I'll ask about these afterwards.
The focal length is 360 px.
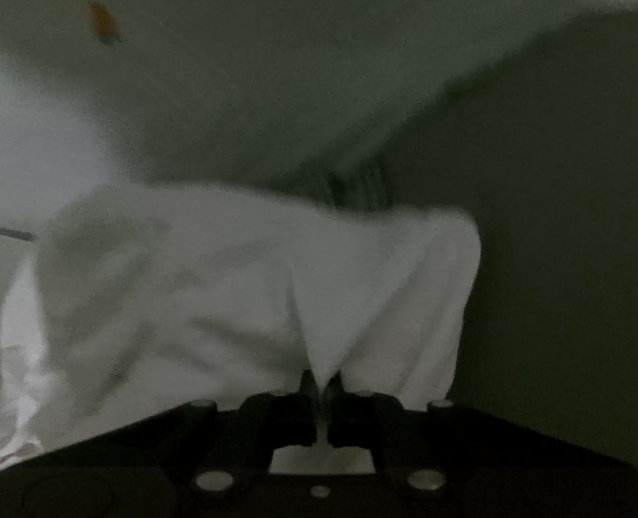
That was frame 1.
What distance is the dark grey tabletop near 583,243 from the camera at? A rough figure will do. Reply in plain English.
About 153 mm.
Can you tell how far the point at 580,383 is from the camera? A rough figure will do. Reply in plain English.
That's 129 mm.
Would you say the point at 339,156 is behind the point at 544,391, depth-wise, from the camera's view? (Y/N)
Y
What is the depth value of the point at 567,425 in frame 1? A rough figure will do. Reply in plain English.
The depth is 126 mm.
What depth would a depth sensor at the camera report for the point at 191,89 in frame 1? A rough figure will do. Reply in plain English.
About 371 mm.
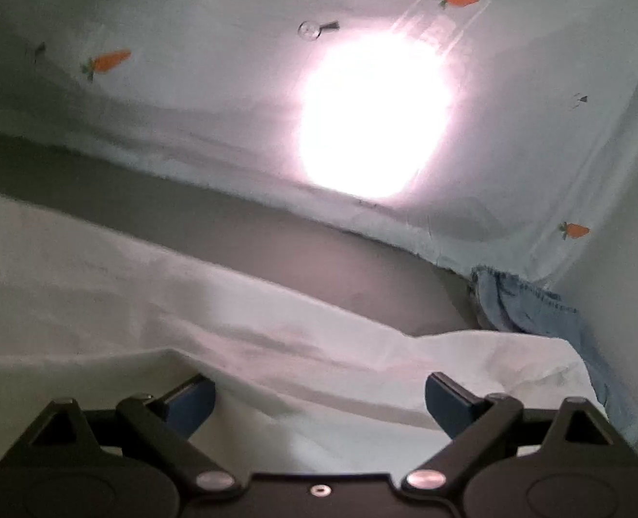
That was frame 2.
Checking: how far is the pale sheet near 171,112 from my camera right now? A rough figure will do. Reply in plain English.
That's 434 mm.
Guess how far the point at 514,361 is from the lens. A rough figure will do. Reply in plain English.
328 mm.
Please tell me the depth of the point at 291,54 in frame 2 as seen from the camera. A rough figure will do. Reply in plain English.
The point at 291,54 in frame 2 sits about 413 mm away.
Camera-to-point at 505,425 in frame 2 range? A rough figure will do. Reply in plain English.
The camera is 71 mm from the point at 505,425 in frame 2.
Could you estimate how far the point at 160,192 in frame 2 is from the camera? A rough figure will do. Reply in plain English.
Looks like 449 mm.
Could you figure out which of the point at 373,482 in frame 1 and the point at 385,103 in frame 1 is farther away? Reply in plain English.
I'd go with the point at 385,103 in frame 1.
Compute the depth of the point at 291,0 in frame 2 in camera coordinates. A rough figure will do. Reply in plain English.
It's roughly 376 mm from the lens.
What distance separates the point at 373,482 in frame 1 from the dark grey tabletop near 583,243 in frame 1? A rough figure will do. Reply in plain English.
Best guess: 171 mm.
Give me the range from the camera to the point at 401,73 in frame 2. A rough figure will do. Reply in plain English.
Looks like 438 mm.
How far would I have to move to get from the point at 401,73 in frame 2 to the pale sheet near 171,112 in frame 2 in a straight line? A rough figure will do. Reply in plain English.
About 315 mm.
